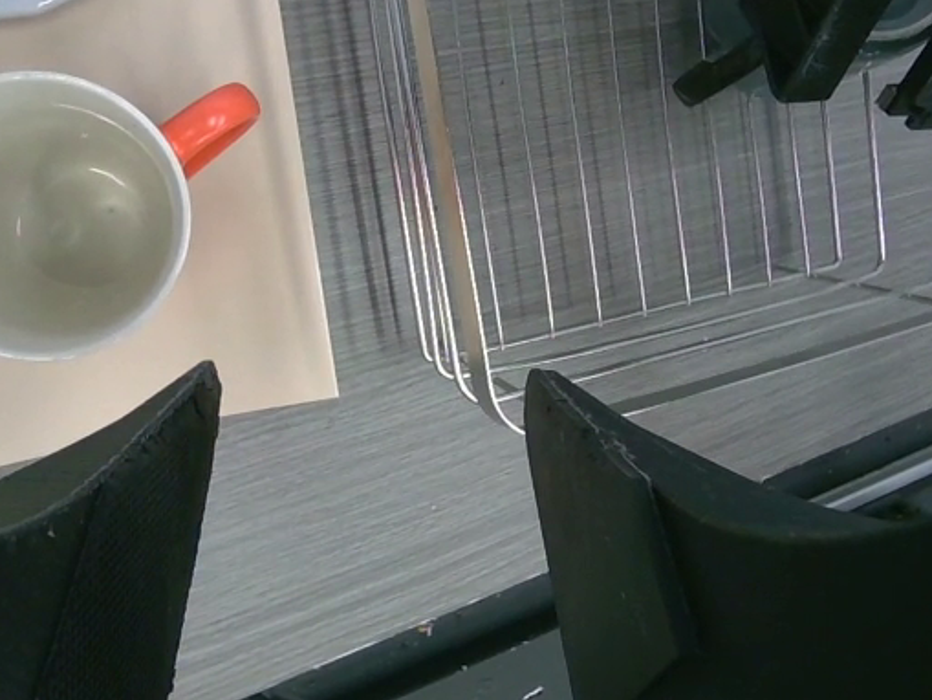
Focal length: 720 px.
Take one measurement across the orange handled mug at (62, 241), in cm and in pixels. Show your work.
Physical size ≈ 8.1 cm
Edges: (55, 358), (73, 77)
Size in pixels = √((73 - 55)² + (358 - 77)²) = 282 px
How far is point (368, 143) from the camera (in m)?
0.347
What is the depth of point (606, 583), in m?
0.097
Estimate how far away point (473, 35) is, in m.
0.365
